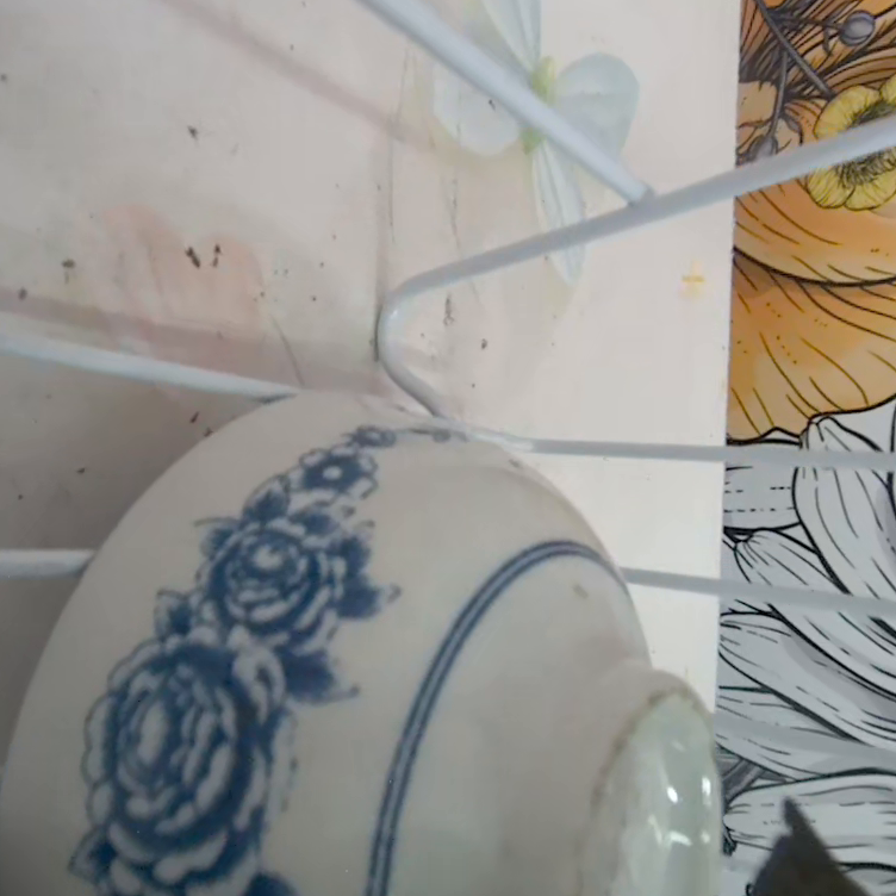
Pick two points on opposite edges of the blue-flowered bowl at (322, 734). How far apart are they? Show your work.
Actual size: about 8.6 cm
Edge pixels: (11, 746), (714, 746)
Size in pixels = 714 - 11 = 703 px
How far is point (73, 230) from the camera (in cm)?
13.0
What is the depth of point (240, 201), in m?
0.155
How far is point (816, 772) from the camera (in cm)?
39.6
